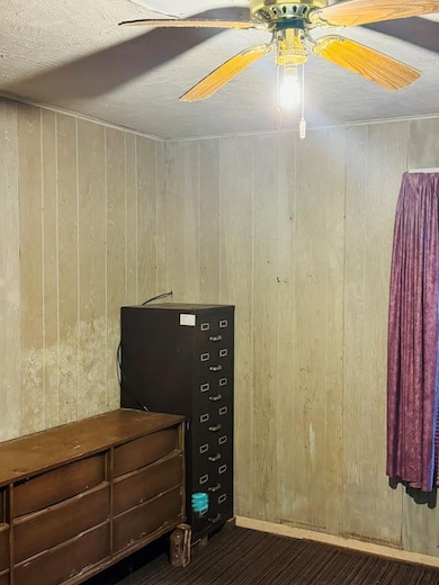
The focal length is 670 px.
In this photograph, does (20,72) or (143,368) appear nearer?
(20,72)

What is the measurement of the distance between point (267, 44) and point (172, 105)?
4.59 feet

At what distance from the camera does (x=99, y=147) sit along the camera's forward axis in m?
3.72

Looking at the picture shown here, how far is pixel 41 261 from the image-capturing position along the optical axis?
338cm

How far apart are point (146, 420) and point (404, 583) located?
1534 millimetres

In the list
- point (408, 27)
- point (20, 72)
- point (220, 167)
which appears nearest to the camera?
point (408, 27)

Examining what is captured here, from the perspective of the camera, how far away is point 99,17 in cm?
208

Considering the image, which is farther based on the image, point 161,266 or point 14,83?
point 161,266

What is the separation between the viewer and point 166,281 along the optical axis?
4.23 m

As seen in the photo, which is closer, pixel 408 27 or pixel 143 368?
pixel 408 27

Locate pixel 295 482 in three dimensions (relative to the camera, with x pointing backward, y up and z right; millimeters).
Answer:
(-3850, -1100, 442)

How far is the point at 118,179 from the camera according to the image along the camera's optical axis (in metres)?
3.86

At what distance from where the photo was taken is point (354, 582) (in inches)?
130

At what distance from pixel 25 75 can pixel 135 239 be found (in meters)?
1.36

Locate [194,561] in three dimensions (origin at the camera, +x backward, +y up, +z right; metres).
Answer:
(-3.52, -1.42, -0.13)

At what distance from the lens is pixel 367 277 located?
3583 mm

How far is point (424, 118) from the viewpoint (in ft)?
11.2

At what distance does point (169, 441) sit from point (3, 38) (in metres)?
2.09

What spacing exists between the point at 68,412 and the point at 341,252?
5.59 feet

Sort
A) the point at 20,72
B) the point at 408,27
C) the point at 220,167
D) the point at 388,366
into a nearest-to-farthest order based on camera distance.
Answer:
the point at 408,27 → the point at 20,72 → the point at 388,366 → the point at 220,167

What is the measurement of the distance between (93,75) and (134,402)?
6.08 feet

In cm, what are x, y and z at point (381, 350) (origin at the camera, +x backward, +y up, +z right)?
(-355, -31, 87)

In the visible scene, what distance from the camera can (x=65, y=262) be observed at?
3529 mm
